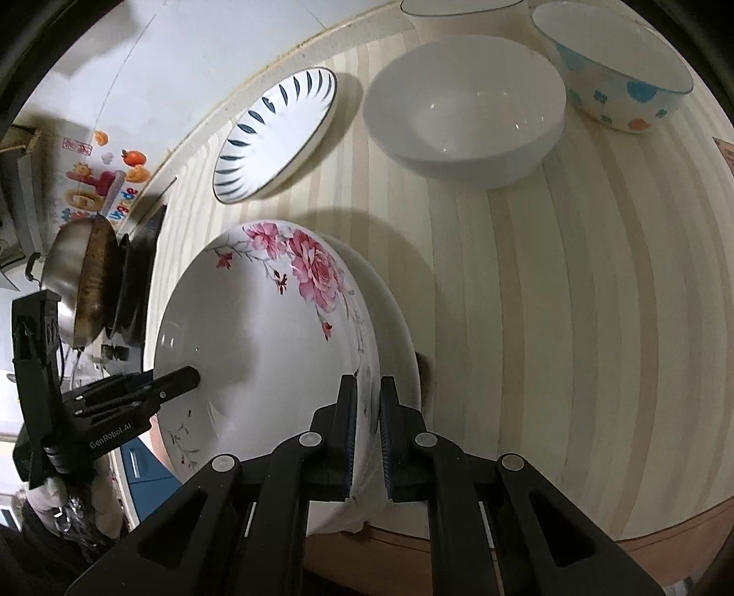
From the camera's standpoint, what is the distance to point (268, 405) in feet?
0.59

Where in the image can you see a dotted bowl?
(615, 69)

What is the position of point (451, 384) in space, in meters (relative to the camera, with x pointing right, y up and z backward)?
(0.044, -0.040, -0.144)

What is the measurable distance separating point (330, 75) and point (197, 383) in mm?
300

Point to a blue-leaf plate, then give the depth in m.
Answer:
[275,133], 0.257 m

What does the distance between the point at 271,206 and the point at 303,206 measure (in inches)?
1.68

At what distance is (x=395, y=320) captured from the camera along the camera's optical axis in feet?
0.42

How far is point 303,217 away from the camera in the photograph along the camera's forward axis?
21.3 cm

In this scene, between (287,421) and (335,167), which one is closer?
(287,421)

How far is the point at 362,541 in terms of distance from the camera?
152 mm

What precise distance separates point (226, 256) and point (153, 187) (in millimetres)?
499

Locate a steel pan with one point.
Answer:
(83, 284)

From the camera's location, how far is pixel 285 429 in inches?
6.68

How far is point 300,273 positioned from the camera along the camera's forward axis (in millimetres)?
158

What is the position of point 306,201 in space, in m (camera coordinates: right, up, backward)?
(-0.049, 0.087, -0.214)

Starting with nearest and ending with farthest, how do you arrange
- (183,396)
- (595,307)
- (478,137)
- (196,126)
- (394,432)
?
1. (394,432)
2. (595,307)
3. (478,137)
4. (183,396)
5. (196,126)

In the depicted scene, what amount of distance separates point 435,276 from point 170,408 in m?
0.22

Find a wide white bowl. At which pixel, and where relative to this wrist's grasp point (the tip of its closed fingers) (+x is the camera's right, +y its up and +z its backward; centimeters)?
(468, 106), offset (6.9, 17.9, -2.4)

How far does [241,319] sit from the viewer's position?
0.622 ft

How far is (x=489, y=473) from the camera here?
0.06m
